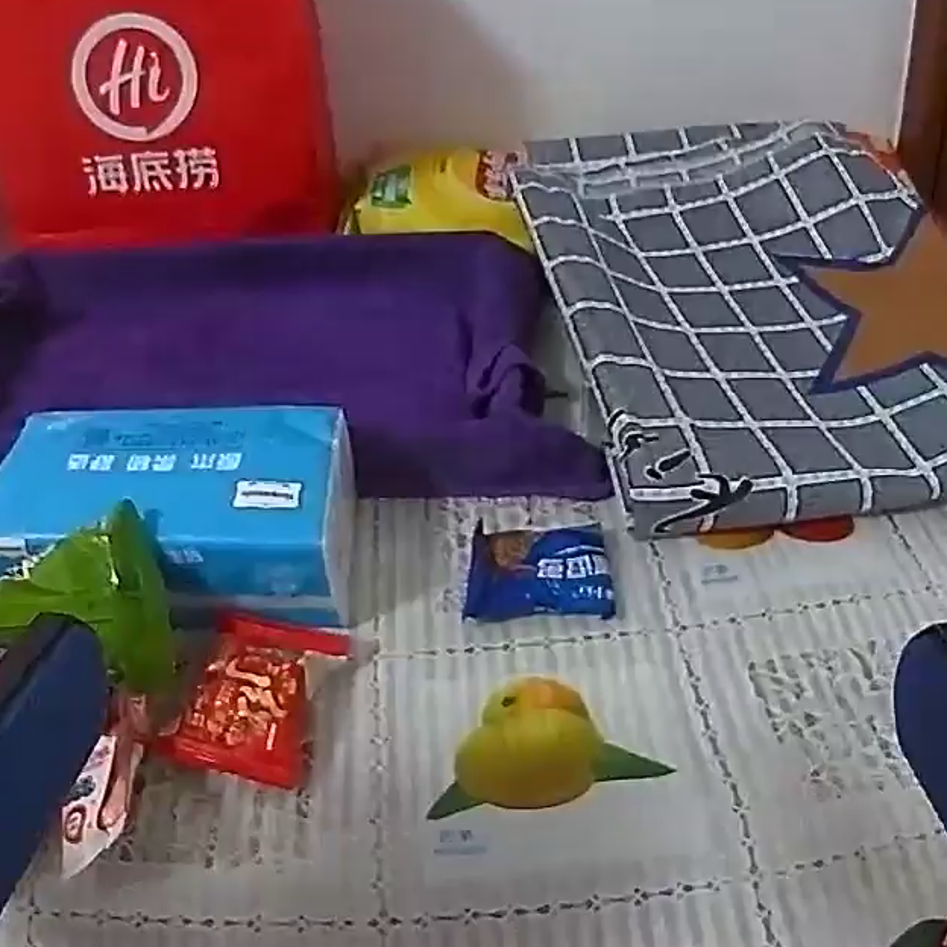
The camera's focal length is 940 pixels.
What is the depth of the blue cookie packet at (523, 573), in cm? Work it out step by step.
Physical span ≈ 5.9 cm
Opposite edges: (467, 574), (610, 572)
Apparent span = √((610 - 467)² + (574 - 572)²) = 143 px
Depth = focal length × physical span / apparent span = 940 × 5.9 / 143 = 38.8 cm
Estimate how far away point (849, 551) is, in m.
0.399
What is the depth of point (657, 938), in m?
0.254
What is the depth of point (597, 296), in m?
0.488
